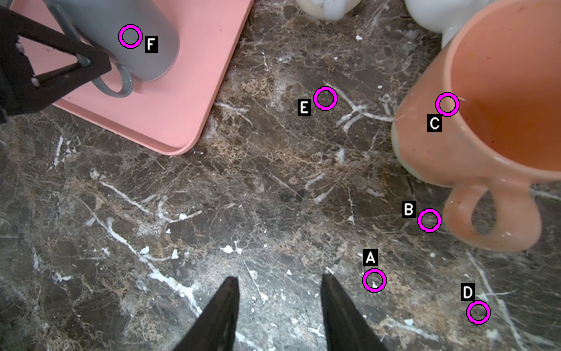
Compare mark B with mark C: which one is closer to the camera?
Mark C is the nearer one.

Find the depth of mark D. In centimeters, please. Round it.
About 16 cm from the camera.

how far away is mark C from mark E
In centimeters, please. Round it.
~12 cm

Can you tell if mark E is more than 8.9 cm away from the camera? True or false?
true

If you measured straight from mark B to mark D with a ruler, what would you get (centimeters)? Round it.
The distance is about 8 cm.

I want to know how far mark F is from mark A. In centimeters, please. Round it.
I'd say 32 cm.

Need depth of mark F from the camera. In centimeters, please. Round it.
20 cm.

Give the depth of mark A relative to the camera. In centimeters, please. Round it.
Its depth is about 18 cm.

